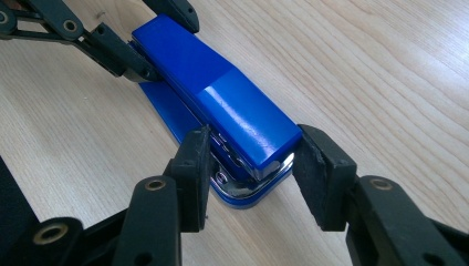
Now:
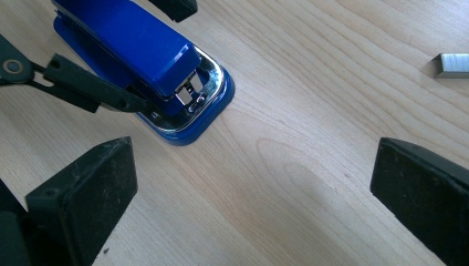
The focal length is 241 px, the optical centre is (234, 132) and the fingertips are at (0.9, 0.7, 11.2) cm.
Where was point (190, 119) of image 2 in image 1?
[256, 187]
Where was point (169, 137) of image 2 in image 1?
[230, 200]
